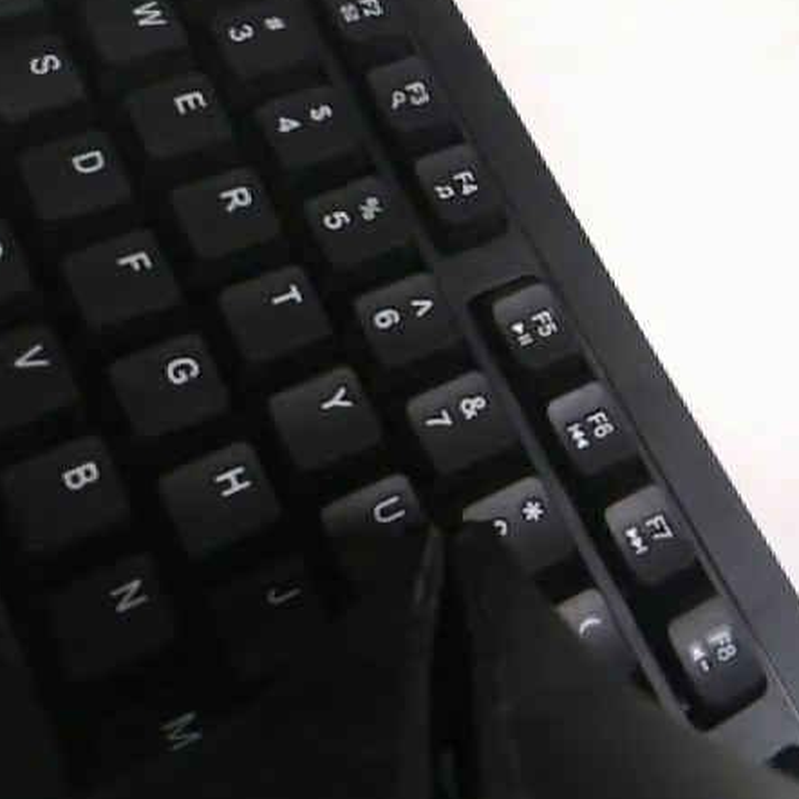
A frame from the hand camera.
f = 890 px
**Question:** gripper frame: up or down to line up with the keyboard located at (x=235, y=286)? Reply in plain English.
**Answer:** It's up.

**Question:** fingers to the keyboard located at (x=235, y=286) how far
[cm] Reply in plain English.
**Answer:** It's 6.3 cm.

